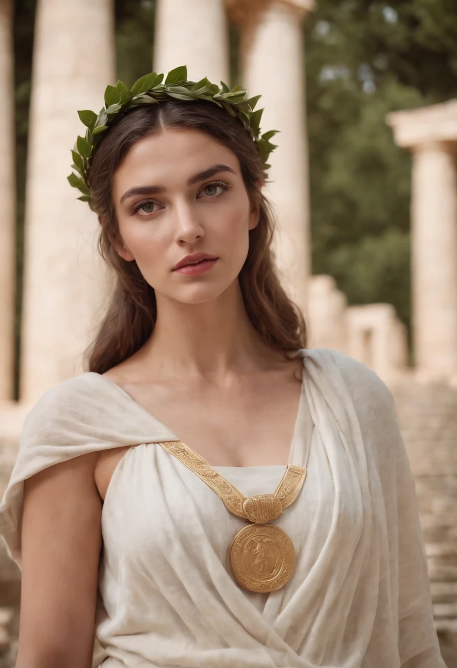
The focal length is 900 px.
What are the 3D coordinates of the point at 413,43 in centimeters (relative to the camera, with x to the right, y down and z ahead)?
(851, -1336, 4122)

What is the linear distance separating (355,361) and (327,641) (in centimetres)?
122

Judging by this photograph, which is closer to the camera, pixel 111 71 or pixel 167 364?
pixel 167 364

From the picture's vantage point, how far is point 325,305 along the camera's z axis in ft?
72.8

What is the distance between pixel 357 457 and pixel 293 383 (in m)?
0.51

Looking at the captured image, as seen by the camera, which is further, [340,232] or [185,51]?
[340,232]

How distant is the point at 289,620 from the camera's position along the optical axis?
324cm

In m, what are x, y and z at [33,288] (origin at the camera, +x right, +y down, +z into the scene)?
(-3.27, -0.77, 15.01)

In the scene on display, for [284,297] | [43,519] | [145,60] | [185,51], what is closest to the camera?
[43,519]

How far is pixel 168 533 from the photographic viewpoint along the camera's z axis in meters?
3.21

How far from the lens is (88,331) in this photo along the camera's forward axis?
447 cm

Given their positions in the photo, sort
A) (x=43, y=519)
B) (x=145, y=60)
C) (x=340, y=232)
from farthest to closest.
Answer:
(x=340, y=232)
(x=145, y=60)
(x=43, y=519)

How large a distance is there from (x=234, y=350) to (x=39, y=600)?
1.32 m

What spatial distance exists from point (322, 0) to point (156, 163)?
3956 centimetres

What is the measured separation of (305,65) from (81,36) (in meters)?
24.6

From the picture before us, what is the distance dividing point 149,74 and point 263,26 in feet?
46.2

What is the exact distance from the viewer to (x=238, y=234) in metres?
3.58

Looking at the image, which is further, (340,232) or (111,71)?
(340,232)

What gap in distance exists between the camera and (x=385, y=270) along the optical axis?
123 ft

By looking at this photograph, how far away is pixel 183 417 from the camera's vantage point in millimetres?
3604

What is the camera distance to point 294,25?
17219 millimetres

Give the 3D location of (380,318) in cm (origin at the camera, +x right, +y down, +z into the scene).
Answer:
(474, -47, 2792)

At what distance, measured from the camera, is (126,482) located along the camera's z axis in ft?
11.0
